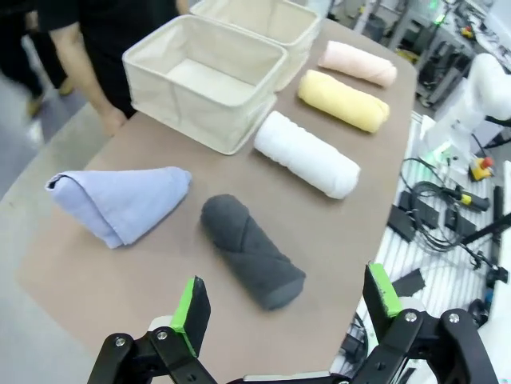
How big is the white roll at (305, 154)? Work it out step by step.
Actual size: about 21.2 cm
Edges: (261, 126), (355, 187)
Size in pixels = sqrt((355 - 261)^2 + (187 - 126)^2) = 112 px
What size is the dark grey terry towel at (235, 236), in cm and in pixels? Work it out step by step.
Actual size: about 20.7 cm
Edges: (205, 202), (291, 300)
Size in pixels = sqrt((291 - 205)^2 + (300 - 202)^2) = 130 px
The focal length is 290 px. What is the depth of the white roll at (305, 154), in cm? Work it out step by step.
Distance from the camera = focal length * actual size / size in pixels = 290 * 21.2 / 112 = 54.9 cm
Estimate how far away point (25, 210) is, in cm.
128.1
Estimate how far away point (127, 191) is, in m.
0.399
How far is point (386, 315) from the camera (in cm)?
9.6
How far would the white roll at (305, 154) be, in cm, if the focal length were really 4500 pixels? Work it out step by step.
Distance from the camera = focal length * actual size / size in pixels = 4500 * 21.2 / 112 = 851.8 cm
